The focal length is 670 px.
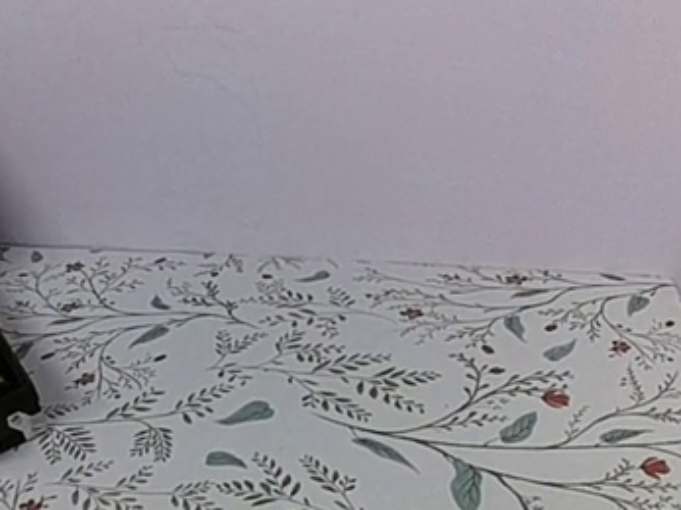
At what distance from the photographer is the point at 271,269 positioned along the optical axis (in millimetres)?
526

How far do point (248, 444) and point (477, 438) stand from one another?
0.120m

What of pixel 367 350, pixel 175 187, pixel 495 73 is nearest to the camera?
pixel 367 350

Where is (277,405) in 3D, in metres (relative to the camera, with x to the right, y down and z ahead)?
(-0.036, 0.084, 0.370)

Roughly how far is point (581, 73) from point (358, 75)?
159mm

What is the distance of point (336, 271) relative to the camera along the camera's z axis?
1.692 ft

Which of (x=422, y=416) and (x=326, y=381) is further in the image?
(x=326, y=381)

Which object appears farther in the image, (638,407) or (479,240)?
(479,240)

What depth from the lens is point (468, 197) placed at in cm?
49.2

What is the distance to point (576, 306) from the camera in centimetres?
44.9

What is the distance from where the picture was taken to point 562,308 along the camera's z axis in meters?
0.447

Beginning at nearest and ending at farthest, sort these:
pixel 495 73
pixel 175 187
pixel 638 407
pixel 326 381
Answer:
pixel 638 407 < pixel 326 381 < pixel 495 73 < pixel 175 187

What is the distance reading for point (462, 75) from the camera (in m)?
0.455

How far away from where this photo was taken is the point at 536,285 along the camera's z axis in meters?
0.481

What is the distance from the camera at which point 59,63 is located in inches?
20.38

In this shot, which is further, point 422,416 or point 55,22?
point 55,22

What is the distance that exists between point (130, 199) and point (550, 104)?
35.0 cm

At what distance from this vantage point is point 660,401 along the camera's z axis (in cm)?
34.7

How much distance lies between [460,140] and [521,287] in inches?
4.58

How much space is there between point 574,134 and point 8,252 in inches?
20.08

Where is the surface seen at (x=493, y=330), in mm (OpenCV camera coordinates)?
(100, 49, 429)

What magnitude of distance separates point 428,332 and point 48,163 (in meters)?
0.371

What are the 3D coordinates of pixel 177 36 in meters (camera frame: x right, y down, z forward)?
(-0.126, -0.168, 0.488)
